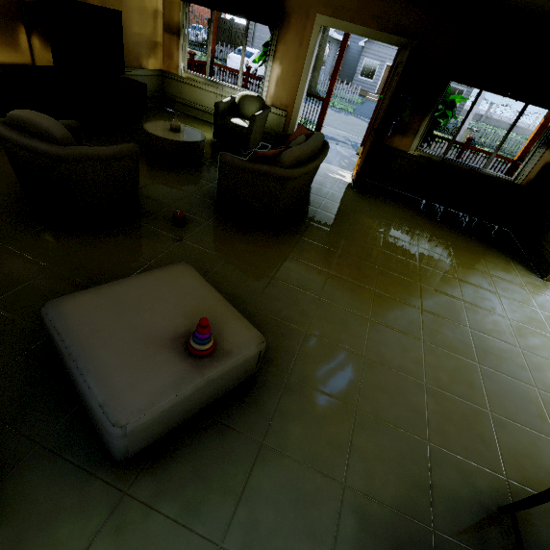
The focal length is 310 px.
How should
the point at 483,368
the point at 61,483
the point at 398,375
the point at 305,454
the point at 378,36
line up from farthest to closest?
1. the point at 378,36
2. the point at 483,368
3. the point at 398,375
4. the point at 305,454
5. the point at 61,483

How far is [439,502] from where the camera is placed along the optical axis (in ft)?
5.55

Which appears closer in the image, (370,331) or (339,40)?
(370,331)

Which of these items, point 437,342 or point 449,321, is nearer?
point 437,342

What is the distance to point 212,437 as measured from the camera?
1680 mm

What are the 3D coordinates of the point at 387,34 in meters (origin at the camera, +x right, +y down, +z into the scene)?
(1.83, -3.93, 5.25)

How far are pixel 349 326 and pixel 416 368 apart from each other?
24.6 inches

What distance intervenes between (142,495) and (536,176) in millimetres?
7154

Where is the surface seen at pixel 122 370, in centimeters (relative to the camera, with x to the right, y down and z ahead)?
(-74, 46, 146)

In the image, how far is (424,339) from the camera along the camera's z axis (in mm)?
2794

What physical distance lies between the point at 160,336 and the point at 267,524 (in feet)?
3.53

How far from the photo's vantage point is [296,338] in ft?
7.96

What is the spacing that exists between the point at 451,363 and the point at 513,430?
0.60 meters

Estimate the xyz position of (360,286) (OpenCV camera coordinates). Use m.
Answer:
(0.89, 0.12, 3.24)

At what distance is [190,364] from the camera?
61.9 inches

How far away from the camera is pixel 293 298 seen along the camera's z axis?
282 centimetres

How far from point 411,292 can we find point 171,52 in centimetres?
676

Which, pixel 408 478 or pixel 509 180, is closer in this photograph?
pixel 408 478

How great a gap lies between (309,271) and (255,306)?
2.84 feet

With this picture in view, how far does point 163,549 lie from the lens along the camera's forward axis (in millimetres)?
1263

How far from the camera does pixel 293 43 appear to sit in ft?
18.9

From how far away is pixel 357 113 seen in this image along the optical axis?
19337 millimetres

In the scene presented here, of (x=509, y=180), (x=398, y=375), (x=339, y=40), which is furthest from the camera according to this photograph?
(x=339, y=40)
